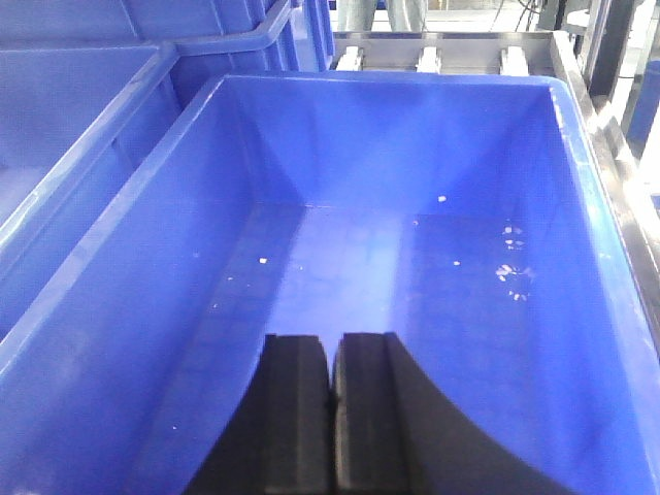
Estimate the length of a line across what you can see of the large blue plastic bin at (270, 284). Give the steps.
Physical size ≈ 34.9 cm
Endpoints: (47, 284), (633, 284)
Size in the image = 633 - 47 = 586 px
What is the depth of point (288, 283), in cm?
53.4
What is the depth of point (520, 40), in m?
0.92
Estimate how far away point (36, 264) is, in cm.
36.7
